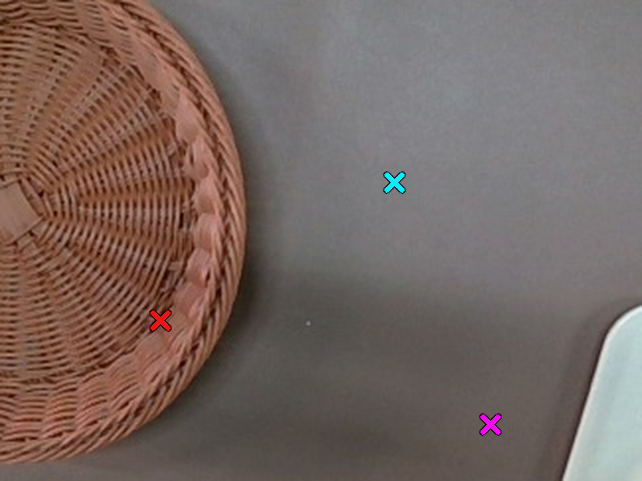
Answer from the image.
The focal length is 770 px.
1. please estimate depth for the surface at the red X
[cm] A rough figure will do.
approx. 46 centimetres
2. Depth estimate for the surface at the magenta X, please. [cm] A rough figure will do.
approx. 47 centimetres
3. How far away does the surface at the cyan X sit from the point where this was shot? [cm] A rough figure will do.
approx. 46 centimetres
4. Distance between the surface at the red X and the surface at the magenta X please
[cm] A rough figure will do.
approx. 21 centimetres
